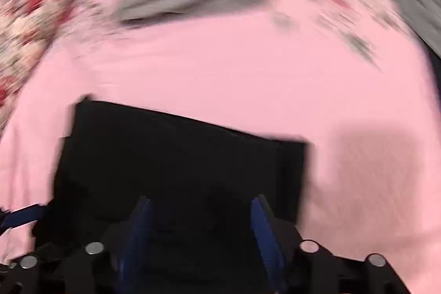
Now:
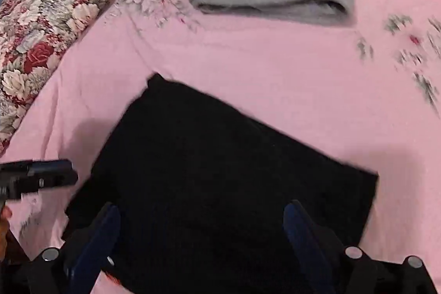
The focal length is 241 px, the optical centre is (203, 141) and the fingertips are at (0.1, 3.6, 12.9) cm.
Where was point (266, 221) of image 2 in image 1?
[206, 211]
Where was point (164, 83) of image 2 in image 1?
[92, 103]
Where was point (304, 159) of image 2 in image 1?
[229, 142]
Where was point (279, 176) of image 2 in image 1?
[207, 165]
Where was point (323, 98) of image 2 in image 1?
[245, 81]
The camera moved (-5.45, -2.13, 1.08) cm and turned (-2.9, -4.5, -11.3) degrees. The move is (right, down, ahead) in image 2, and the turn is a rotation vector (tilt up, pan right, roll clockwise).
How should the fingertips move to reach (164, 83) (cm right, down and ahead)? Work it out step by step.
Same point in image 1: (92, 103)
Lens distortion: too large to triangulate
Estimated depth ≈ 29.6 cm
Right of the camera ≈ -4.8 cm
Down from the camera ≈ -7.4 cm
From the fingertips = (right, down, depth) − fingertips = (-4.8, -7.4, 29.6) − (0.1, 3.6, 12.9) = (-4.9, -11.0, 16.7) cm
If I closed now, would that point be between the fingertips? no
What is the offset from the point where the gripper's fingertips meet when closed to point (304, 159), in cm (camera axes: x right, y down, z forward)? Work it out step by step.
Same point in image 1: (229, 142)
Lens distortion: too large to triangulate
Estimated depth ≈ 21.8 cm
Right of the camera ≈ 9.8 cm
Down from the camera ≈ 1.7 cm
From the fingertips = (right, down, depth) − fingertips = (9.8, 1.7, 21.8) − (0.1, 3.6, 12.9) = (9.7, -1.9, 8.9) cm
If I closed now, would that point be between the fingertips? no
